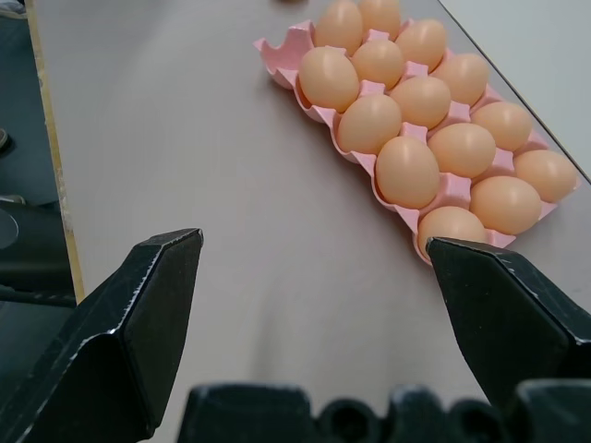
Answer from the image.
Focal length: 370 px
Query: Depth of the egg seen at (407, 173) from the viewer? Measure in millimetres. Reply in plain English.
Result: Roughly 221 millimetres.
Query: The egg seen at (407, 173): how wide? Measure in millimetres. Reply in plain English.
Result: Just about 38 millimetres.
